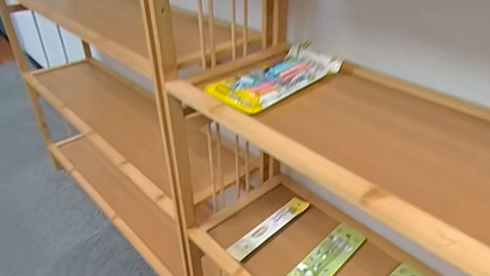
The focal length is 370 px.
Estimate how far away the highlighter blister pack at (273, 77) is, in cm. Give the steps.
Edge pixels: (204, 90), (342, 60)
Actual span ≈ 18.0 cm
Span in the image = √((342 − 204)² + (90 − 60)²) = 141 px
Depth = focal length × actual span / span in the image = 370 × 18.0 / 141 = 47.2 cm
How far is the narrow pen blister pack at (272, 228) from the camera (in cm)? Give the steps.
Edge pixels: (232, 256), (303, 200)
Actual span ≈ 15.3 cm
Span in the image = √((303 − 232)² + (256 − 200)²) = 90 px
Depth = focal length × actual span / span in the image = 370 × 15.3 / 90 = 62.9 cm
